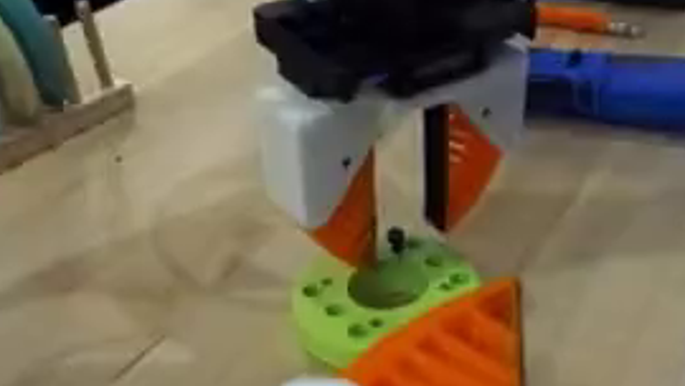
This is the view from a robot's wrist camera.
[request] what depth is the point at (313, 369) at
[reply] 426 mm.
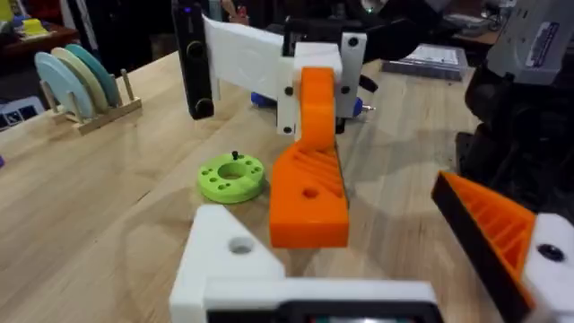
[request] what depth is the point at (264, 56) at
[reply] 292 mm.
